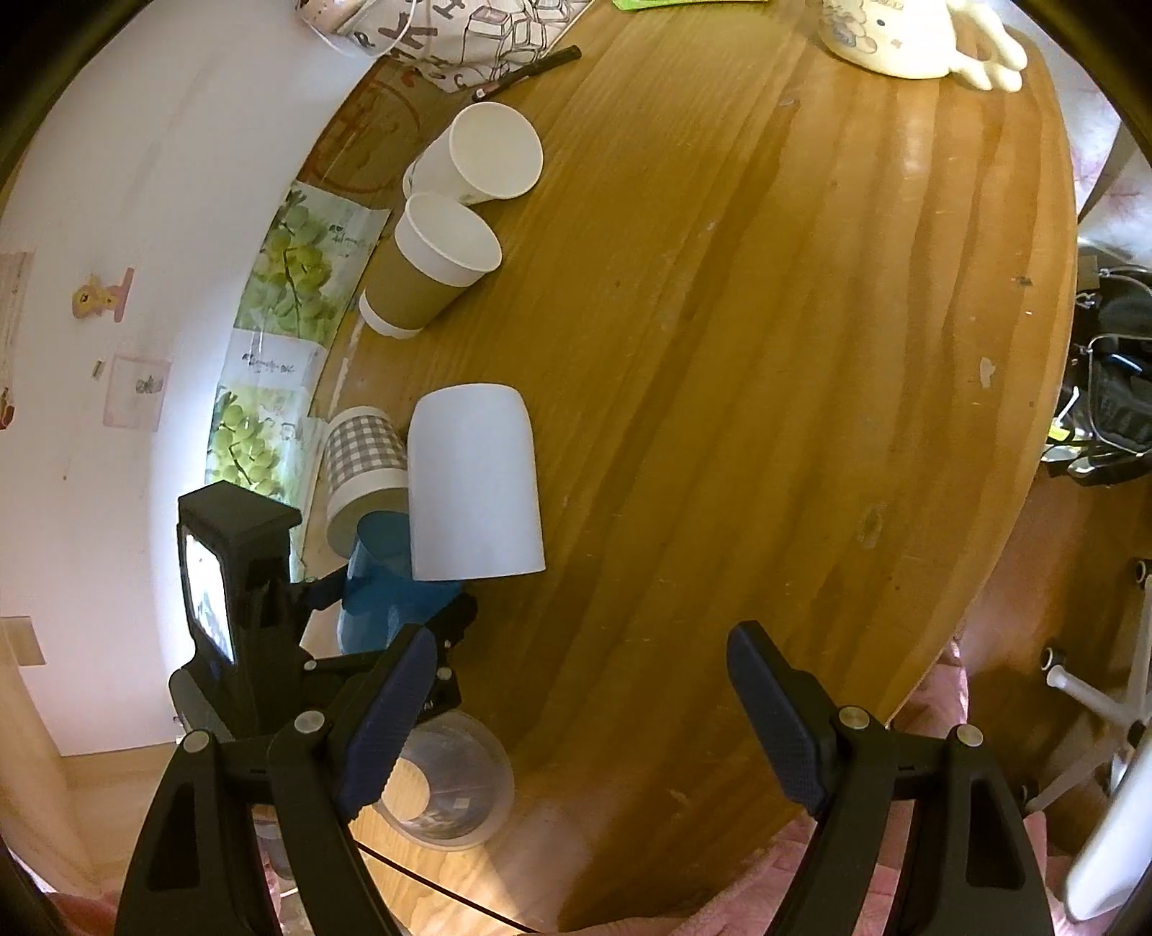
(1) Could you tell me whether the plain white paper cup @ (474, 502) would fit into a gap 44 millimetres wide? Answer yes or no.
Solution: no
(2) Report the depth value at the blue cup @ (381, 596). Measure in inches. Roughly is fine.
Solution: The depth is 9 inches.
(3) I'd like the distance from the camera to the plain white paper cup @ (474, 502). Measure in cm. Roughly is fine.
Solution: The plain white paper cup @ (474, 502) sits about 20 centimetres away.
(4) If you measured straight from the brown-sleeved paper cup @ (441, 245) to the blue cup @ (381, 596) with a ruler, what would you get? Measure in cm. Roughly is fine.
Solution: Roughly 20 centimetres.
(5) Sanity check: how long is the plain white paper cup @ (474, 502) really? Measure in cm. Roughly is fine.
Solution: Around 9 centimetres, longest side.
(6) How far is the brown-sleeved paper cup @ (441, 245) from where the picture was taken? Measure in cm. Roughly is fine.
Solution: Depth: 21 centimetres.
